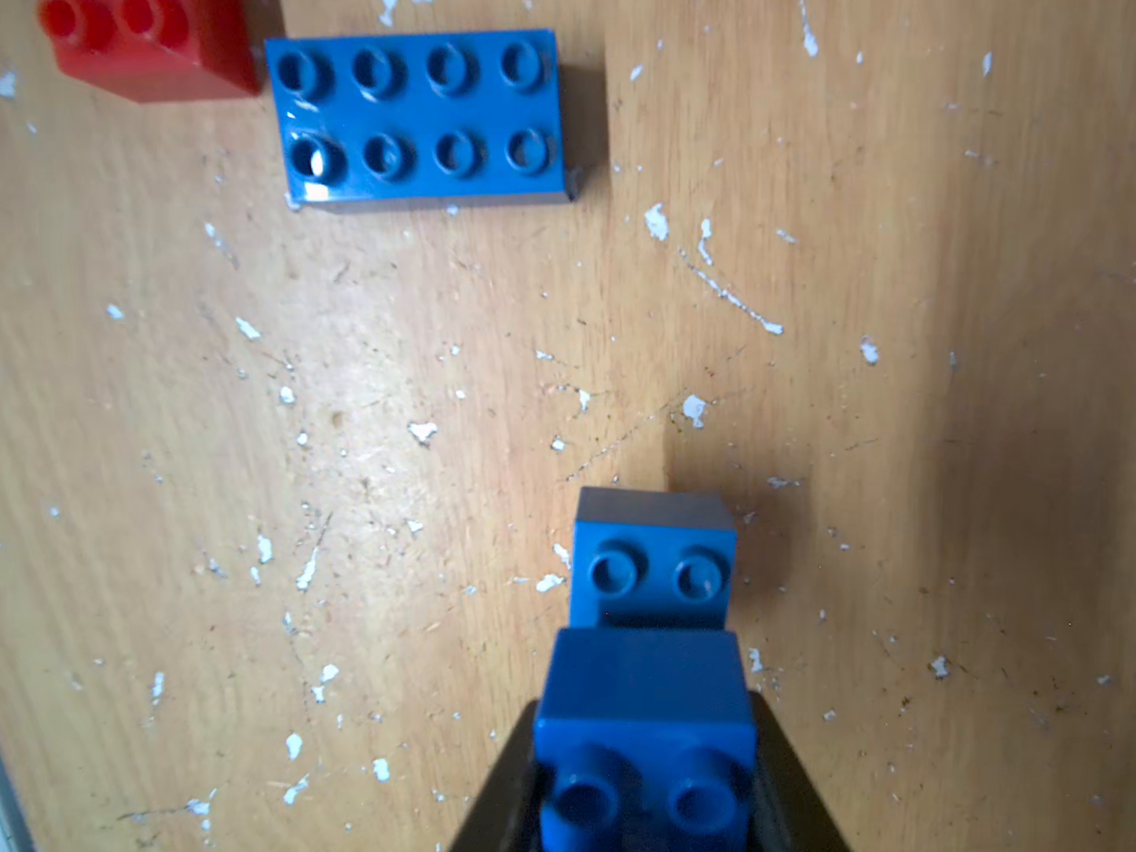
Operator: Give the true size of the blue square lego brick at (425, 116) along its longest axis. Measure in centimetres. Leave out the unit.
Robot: 6.3
